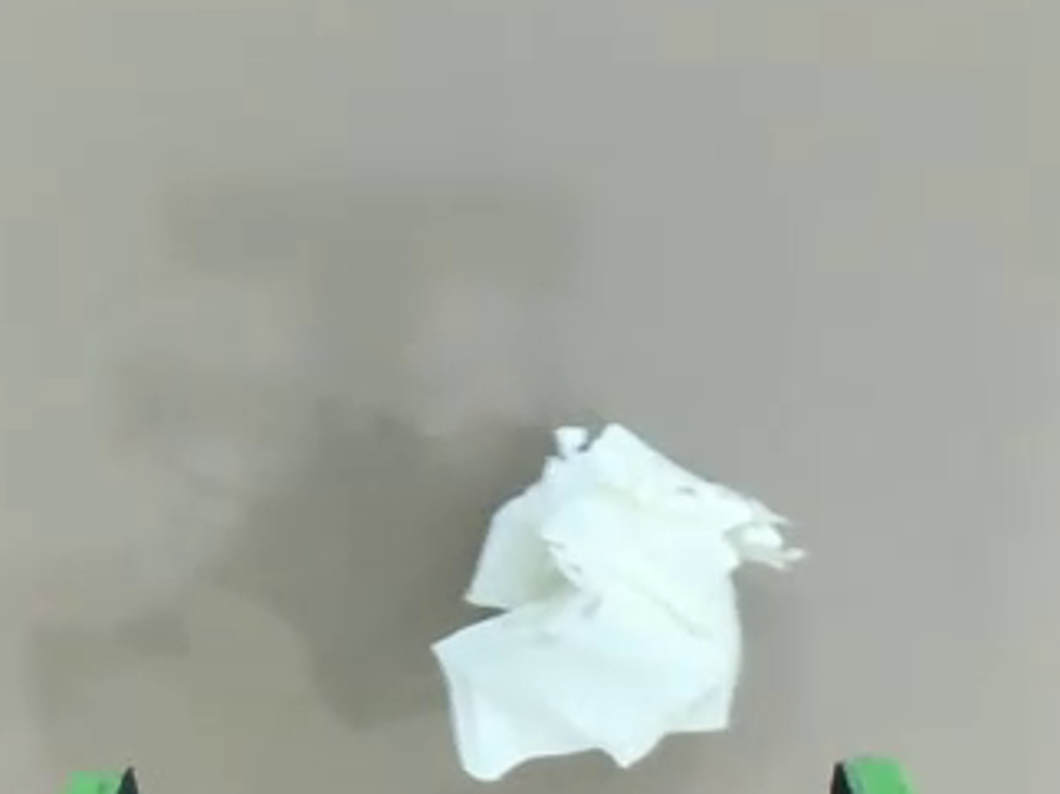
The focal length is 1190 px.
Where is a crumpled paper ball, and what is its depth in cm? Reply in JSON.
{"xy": [612, 611], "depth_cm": 20.0}
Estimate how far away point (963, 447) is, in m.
0.250
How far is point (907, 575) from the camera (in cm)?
25.0
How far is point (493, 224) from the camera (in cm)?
23.5
